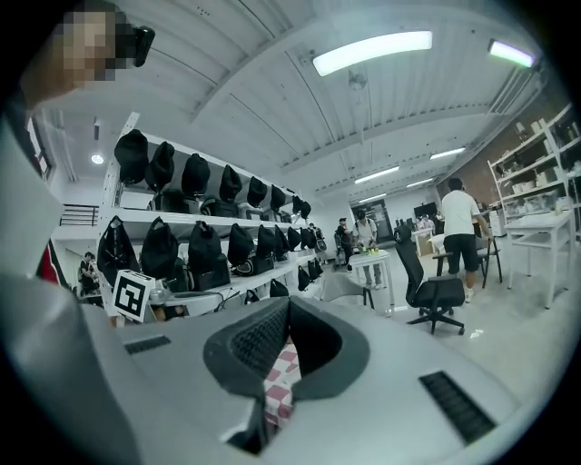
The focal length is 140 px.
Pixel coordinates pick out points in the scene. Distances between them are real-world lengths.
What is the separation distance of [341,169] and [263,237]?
3.27 meters

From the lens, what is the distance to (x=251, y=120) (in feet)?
4.91

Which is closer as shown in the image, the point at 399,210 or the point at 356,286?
the point at 356,286

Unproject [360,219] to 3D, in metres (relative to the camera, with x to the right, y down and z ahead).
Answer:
(1.380, -0.210, 2.508)

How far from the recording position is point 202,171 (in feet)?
1.99

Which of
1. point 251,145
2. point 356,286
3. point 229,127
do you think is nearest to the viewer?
point 356,286

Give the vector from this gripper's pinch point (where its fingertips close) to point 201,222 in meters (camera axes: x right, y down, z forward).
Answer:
(-0.445, -0.094, 0.525)

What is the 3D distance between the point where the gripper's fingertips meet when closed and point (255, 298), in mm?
806

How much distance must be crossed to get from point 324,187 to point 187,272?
4.33 m

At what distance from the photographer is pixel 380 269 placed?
2.41 m

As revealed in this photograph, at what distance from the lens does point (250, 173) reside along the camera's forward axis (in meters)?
1.08

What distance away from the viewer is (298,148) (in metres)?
2.29

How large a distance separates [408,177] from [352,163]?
9.136ft

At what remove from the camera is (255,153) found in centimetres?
217.5

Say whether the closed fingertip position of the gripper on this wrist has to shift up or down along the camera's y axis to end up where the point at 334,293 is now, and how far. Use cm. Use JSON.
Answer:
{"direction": "down", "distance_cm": 64.1}

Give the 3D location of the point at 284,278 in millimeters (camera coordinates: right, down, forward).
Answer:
(-95, 796, 2184)

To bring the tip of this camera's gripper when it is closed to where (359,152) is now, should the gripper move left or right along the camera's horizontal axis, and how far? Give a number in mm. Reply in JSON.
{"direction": "right", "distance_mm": 1552}

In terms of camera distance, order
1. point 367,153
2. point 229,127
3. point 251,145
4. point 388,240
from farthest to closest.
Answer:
1. point 388,240
2. point 367,153
3. point 251,145
4. point 229,127

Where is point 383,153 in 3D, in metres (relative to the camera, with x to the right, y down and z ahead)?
(2.288, -1.872, 2.734)

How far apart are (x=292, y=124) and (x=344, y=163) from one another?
6.091 feet

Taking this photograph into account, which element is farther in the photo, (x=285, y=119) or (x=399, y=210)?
(x=399, y=210)

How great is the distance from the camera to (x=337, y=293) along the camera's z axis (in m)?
1.39

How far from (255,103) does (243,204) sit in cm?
128.1

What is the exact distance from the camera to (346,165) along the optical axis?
3.16 meters

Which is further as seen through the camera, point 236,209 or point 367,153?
point 367,153

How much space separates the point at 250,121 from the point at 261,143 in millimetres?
478

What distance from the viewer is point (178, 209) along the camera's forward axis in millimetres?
671
